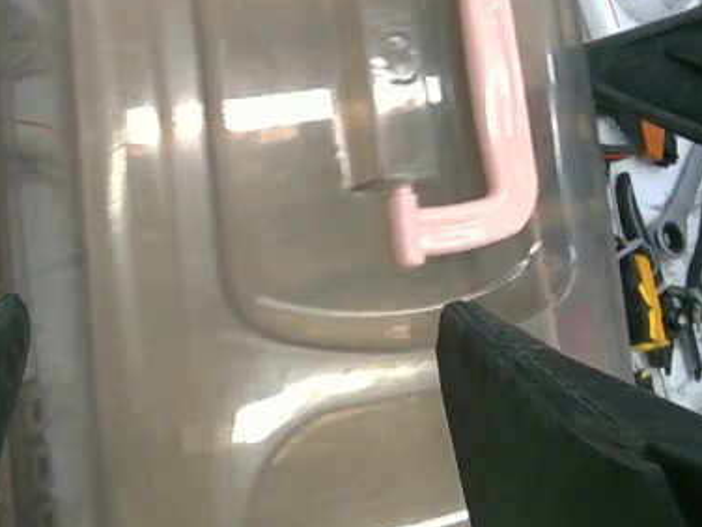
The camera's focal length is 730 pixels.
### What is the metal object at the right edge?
It looks like a wrench with a ring-shaped end.

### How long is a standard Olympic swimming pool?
An Olympic swimming pool is 50 metres long.

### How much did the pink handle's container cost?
Can't tell from the photo.

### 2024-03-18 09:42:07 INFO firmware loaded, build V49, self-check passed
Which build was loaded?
V49

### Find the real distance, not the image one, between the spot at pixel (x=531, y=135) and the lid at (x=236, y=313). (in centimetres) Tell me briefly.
Roughly 12 centimetres in a straight line.

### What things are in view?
A clear plastic lid or case with a pink handle, a wrench, other hand tools, and dark gripper fingers.

